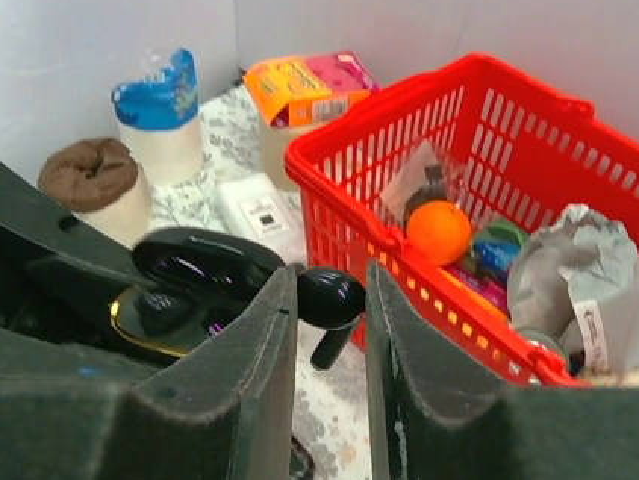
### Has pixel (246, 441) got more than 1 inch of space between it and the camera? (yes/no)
Yes

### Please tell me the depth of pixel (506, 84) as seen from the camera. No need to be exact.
Looks like 27 inches.

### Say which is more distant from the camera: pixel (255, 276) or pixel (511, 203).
Farther: pixel (511, 203)

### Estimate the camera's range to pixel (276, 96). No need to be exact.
31 inches from the camera.

